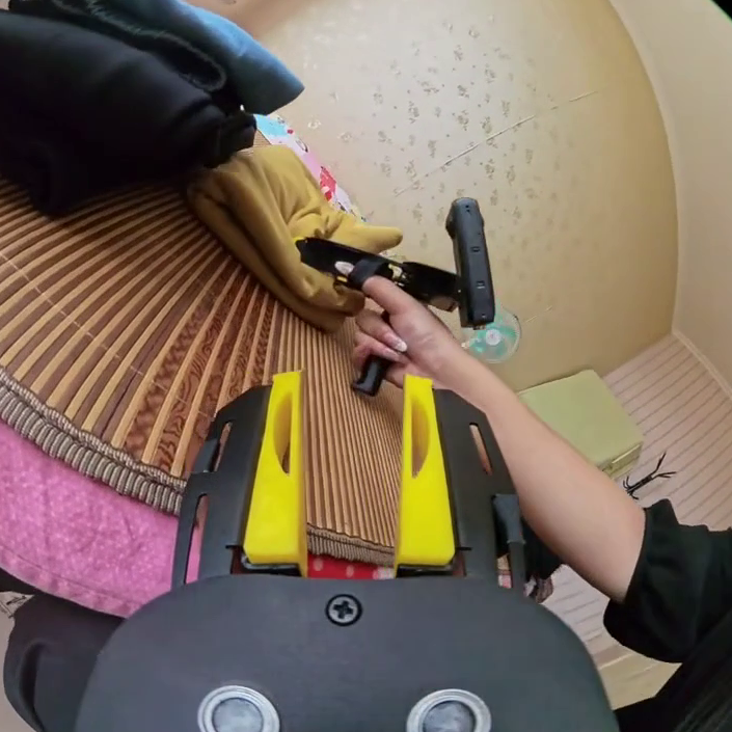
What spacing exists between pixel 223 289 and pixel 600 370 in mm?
3692

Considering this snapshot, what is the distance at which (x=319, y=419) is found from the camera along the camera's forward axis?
25.4cm

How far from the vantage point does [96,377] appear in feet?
0.335

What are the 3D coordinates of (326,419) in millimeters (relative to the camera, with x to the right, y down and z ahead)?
(-36, 49, 262)

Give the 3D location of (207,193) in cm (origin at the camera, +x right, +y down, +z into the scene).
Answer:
(-15.3, -17.1, 23.4)

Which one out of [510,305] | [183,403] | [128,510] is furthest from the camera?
[510,305]

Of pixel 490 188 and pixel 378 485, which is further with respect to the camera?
pixel 490 188

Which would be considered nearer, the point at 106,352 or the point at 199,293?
the point at 106,352

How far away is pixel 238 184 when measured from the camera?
23.1cm

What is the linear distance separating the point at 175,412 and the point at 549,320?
9.030 ft

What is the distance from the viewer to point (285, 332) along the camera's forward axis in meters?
0.286

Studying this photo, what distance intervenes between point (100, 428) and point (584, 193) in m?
2.606

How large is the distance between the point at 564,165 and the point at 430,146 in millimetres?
975

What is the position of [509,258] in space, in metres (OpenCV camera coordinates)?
(1.037, -0.790, 1.913)

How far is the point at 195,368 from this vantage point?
0.164m

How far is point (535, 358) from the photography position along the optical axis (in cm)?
251.4

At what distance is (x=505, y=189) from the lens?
161.3cm

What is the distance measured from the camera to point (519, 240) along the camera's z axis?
71.98 inches

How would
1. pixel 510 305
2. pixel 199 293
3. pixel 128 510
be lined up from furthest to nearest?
pixel 510 305, pixel 199 293, pixel 128 510

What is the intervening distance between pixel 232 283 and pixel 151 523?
0.701 ft

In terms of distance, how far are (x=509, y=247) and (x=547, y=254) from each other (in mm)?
352

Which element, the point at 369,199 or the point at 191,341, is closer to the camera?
the point at 191,341

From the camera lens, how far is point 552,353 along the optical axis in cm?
249.4
